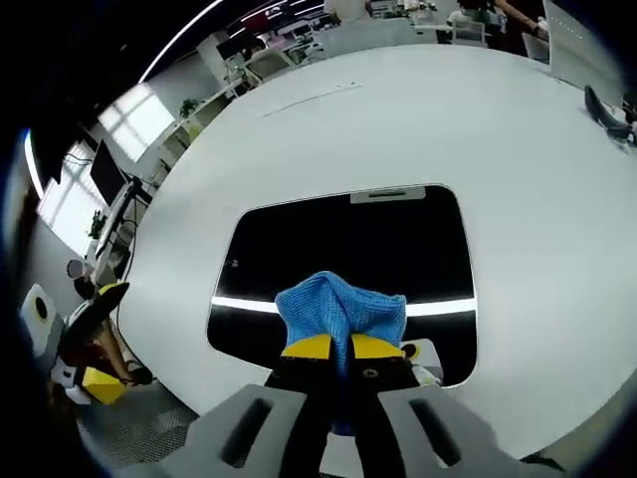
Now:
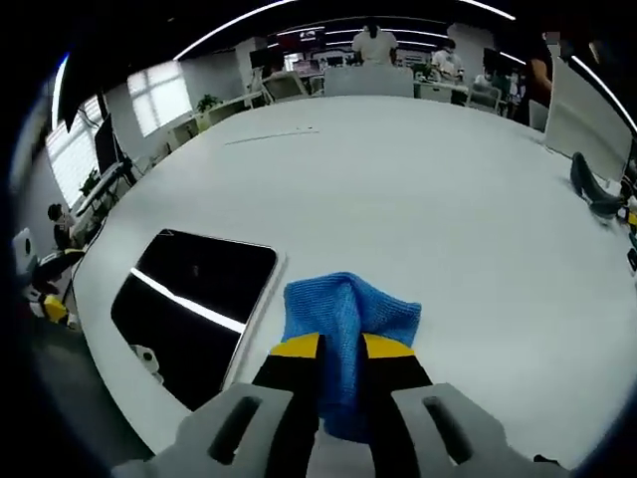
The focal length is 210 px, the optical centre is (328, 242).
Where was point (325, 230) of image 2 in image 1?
[467, 164]
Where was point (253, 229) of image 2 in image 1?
[398, 175]
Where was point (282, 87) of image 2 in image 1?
[267, 64]
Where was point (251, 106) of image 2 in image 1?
[235, 94]
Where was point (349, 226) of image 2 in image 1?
[481, 159]
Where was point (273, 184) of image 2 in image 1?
[374, 134]
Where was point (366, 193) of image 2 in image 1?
[469, 131]
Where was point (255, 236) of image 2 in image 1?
[407, 181]
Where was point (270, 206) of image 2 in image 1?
[394, 153]
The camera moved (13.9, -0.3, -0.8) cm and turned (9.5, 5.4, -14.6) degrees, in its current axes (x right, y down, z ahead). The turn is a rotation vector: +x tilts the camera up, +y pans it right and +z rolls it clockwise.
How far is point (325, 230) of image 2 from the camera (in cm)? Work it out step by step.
Match in image 1: (467, 164)
Lens distortion: too large to triangulate
Estimated depth ~ 19.8 cm
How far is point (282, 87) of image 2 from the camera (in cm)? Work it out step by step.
Match in image 1: (267, 64)
Lens distortion: too large to triangulate
Estimated depth ~ 162.2 cm
